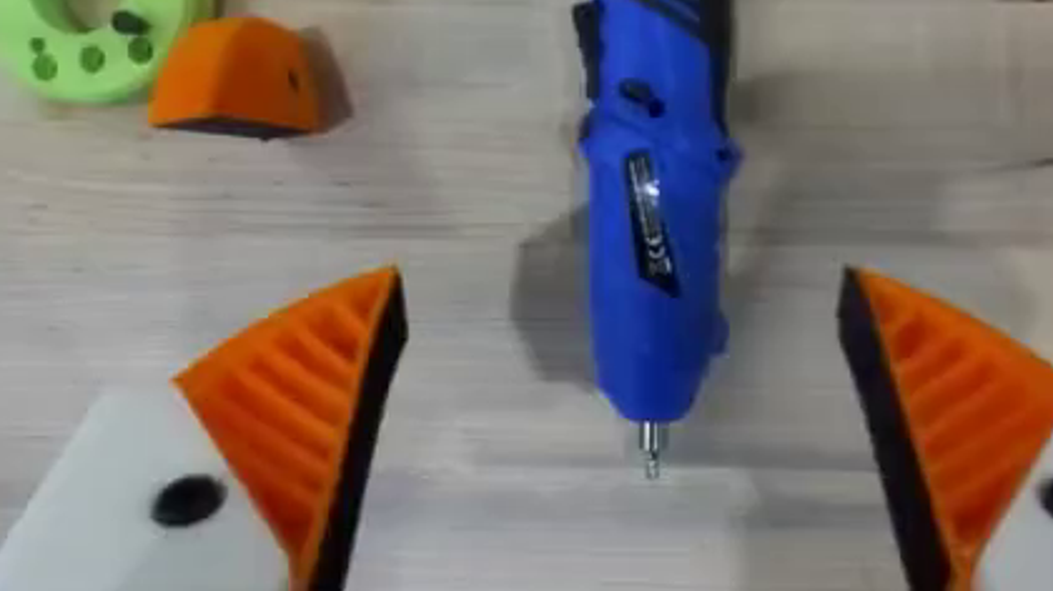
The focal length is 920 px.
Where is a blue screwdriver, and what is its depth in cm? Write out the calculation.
Pixel: (663, 154)
Opposite edges: (588, 161), (741, 152)
Size in the image = sqrt((741 - 588)^2 + (161 - 152)^2) = 153 px
True size ≈ 5.4 cm
Depth = focal length * true size / size in the image = 920 * 5.4 / 153 = 32.5 cm
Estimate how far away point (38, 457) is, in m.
0.38
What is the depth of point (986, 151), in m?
0.34
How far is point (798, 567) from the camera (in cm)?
36.3
